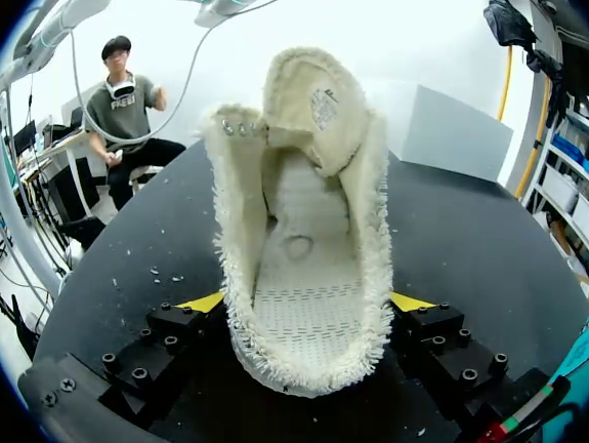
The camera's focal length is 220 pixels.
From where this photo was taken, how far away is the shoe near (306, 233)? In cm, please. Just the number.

15.1

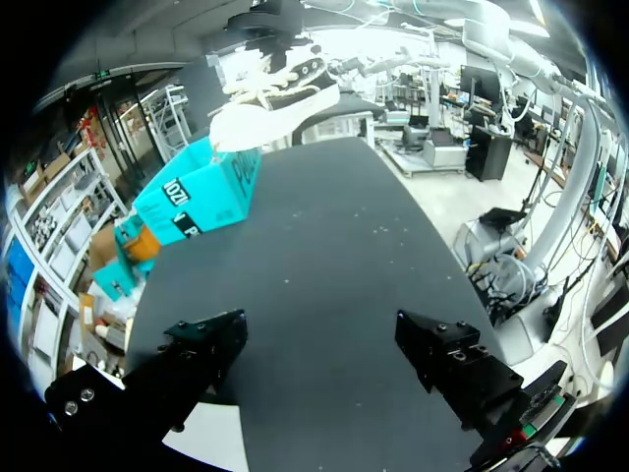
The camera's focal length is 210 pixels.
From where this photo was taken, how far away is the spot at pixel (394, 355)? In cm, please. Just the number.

22.5

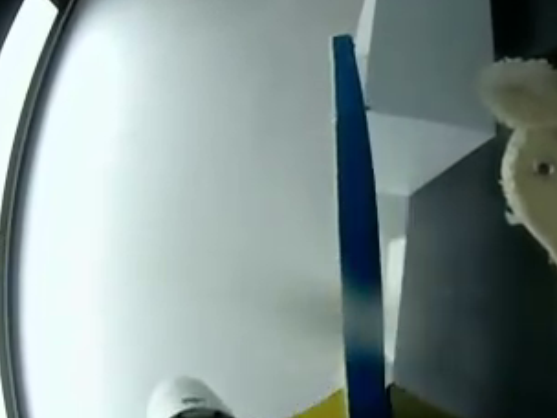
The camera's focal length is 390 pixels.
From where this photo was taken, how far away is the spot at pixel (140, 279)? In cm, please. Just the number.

151.8

